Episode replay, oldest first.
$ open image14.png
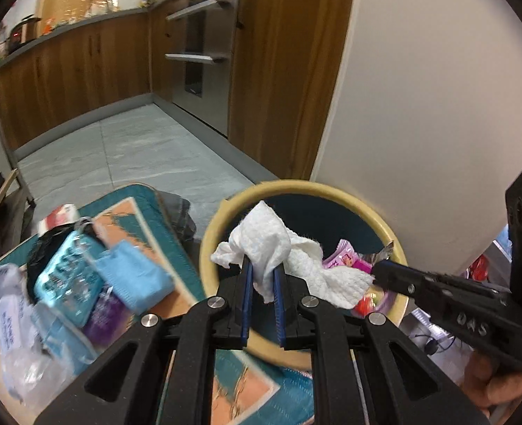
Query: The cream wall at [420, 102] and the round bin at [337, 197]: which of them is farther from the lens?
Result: round bin
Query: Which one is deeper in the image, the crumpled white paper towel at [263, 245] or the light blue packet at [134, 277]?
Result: light blue packet
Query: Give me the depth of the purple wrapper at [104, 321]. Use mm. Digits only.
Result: 149
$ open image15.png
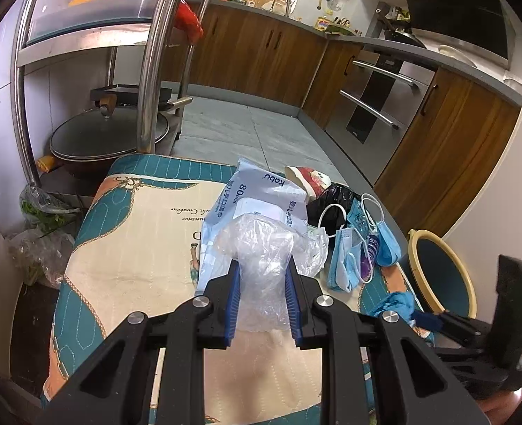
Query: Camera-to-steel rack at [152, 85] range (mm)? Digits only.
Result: 259
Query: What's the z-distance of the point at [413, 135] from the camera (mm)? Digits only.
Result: 635
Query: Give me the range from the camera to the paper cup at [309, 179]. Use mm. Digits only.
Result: 378
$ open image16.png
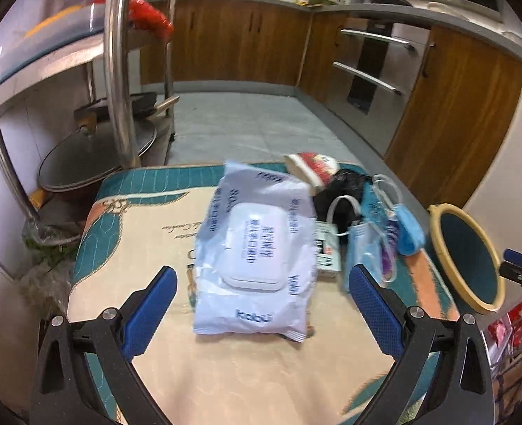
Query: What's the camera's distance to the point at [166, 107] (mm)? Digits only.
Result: 592
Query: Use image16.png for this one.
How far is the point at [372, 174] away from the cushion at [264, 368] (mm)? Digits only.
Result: 906
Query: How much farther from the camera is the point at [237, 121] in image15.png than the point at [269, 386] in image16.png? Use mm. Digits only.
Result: 1069
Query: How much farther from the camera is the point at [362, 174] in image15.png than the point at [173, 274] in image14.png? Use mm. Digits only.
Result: 716
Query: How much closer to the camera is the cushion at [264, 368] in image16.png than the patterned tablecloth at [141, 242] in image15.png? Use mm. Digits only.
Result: 69
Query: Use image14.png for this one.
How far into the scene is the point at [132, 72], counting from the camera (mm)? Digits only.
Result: 1054
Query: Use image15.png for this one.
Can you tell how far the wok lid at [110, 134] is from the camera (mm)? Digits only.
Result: 366
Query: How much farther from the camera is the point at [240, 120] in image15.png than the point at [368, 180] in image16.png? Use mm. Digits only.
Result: 965
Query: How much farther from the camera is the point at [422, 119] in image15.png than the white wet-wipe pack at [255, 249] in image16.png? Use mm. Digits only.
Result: 378
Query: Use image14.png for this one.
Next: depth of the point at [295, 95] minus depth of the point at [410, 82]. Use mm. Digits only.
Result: 263
